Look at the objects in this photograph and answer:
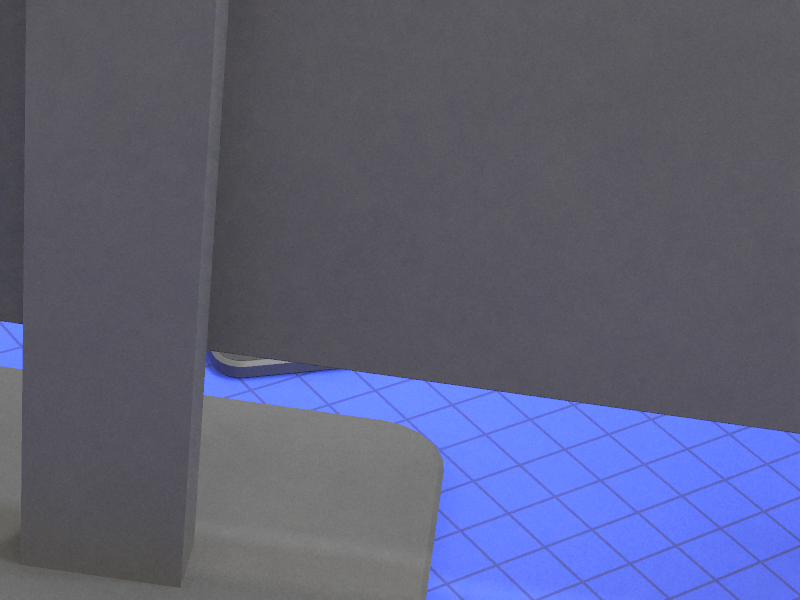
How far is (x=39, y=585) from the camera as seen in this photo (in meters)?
0.728

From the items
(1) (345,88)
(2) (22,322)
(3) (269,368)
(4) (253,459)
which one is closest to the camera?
(1) (345,88)

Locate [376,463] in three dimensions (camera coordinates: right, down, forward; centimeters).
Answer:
(-0.9, 6.1, 80.5)

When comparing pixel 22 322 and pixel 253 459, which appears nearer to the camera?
pixel 22 322

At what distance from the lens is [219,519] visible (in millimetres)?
768

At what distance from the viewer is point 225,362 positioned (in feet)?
2.810

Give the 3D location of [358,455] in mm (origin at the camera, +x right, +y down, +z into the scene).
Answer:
(-15, 58, 808)

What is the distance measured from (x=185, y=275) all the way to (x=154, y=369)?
1.47 inches

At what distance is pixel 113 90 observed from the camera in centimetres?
63.8

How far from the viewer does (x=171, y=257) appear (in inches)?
26.22

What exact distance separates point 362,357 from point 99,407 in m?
0.087

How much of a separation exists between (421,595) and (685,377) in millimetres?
122

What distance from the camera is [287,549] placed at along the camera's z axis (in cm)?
75.8

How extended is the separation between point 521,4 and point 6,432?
276mm

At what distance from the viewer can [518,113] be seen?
65.8 centimetres

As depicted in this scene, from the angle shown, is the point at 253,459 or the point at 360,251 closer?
the point at 360,251

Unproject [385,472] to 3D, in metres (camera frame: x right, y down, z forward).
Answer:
(-0.005, 0.064, 0.801)

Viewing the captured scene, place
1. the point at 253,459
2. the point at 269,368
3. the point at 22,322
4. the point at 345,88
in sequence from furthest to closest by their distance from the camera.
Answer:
the point at 269,368 > the point at 253,459 > the point at 22,322 > the point at 345,88

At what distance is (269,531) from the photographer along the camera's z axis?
765mm

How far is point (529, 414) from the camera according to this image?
859 millimetres

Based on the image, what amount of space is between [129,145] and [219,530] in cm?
17.3

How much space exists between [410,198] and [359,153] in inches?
0.86
